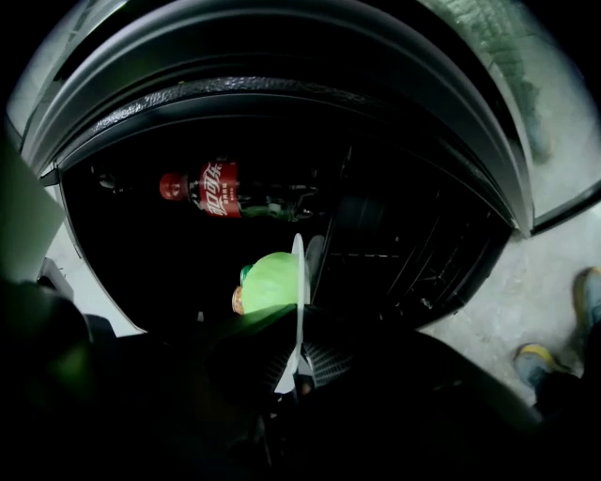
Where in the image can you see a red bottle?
(210, 200)

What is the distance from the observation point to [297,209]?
0.112 m

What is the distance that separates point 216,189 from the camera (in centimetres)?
9.1
